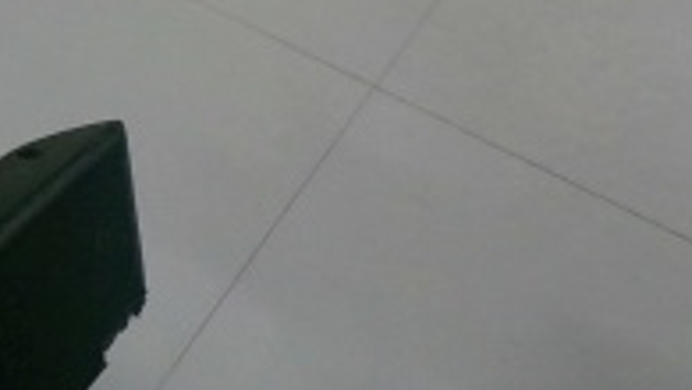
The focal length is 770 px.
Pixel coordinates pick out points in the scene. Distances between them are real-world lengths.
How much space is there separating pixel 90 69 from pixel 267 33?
4.8 cm

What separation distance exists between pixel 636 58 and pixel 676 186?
3.3cm

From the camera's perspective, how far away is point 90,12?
216mm

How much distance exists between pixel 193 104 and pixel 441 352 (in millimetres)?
88

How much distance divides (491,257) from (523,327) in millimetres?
16

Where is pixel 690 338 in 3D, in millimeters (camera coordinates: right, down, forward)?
(67, 28, 146)

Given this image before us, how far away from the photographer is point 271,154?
18.6 centimetres

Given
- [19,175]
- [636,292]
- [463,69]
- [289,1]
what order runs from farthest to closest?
1. [289,1]
2. [463,69]
3. [636,292]
4. [19,175]

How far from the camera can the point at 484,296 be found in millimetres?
160

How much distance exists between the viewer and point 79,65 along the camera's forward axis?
210mm

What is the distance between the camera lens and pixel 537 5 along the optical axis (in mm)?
183

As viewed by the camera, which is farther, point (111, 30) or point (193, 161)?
point (111, 30)

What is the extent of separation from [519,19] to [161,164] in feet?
0.307

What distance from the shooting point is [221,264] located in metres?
0.178

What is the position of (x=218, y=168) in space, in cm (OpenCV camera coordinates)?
(-2.9, -0.7, 18.7)

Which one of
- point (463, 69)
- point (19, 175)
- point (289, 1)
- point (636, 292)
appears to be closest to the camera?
point (19, 175)

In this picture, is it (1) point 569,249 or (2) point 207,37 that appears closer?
(1) point 569,249

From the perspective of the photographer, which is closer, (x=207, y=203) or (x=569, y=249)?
(x=569, y=249)

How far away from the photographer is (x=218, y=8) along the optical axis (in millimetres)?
207

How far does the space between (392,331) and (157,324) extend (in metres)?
0.051

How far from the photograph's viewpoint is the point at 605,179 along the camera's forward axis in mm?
162

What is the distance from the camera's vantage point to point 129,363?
0.174 meters

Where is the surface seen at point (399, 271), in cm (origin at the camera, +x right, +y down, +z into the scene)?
(1.2, 1.6, 16.6)
